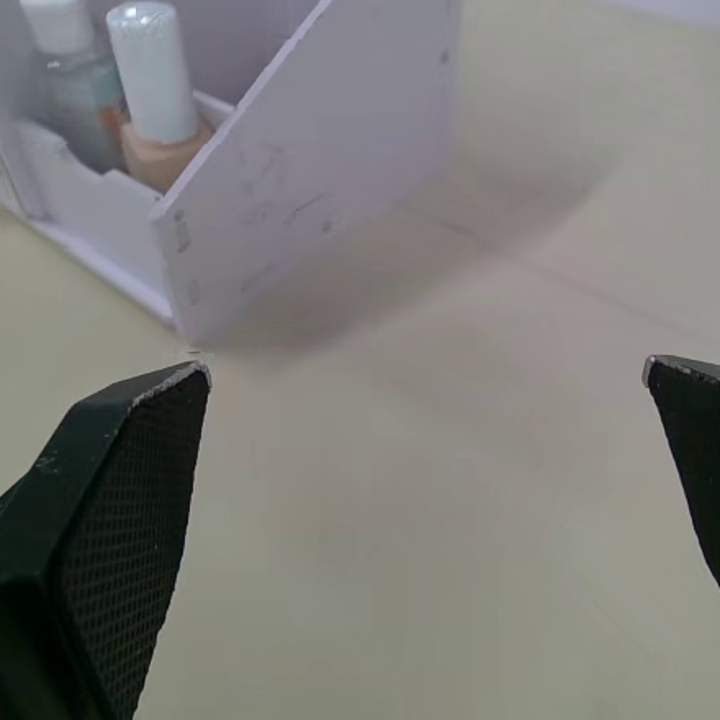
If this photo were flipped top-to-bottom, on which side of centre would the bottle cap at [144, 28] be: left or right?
left
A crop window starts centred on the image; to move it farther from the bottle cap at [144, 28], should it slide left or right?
right
